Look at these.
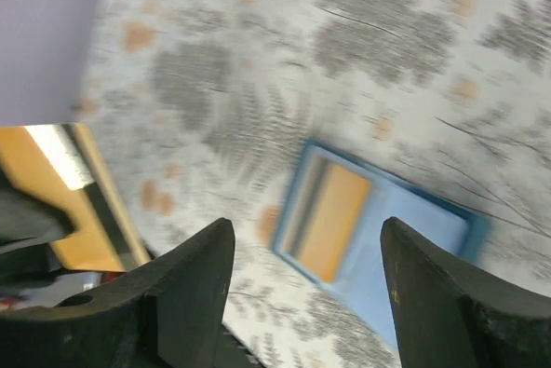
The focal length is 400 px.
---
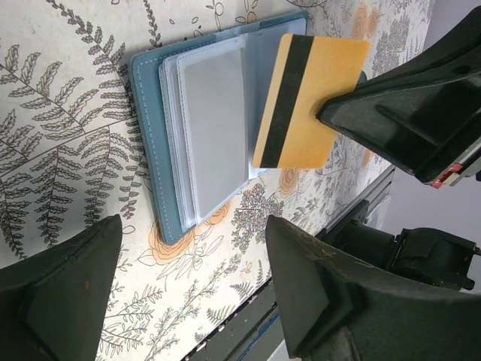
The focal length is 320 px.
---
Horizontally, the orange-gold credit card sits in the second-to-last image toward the left.
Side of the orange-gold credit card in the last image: right.
